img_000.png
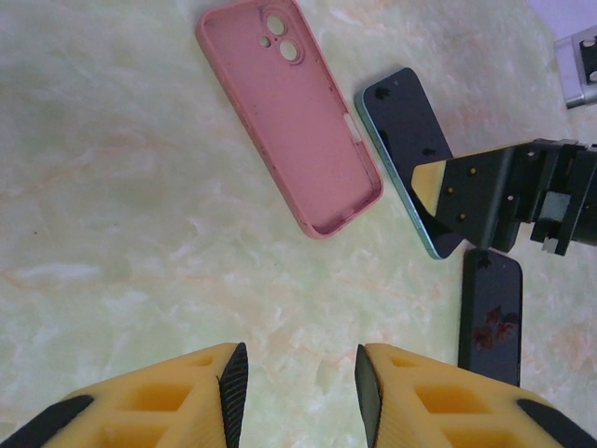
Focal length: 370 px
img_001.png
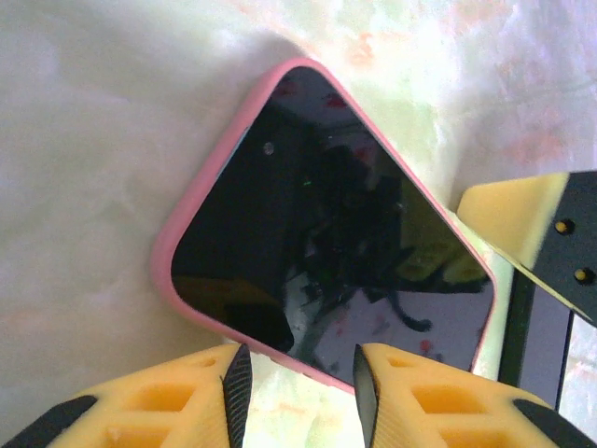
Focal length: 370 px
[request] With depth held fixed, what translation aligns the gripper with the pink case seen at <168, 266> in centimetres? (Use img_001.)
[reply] 3.0 cm to the left / 2.5 cm up
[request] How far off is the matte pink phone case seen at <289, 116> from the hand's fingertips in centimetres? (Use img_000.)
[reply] 17.1 cm
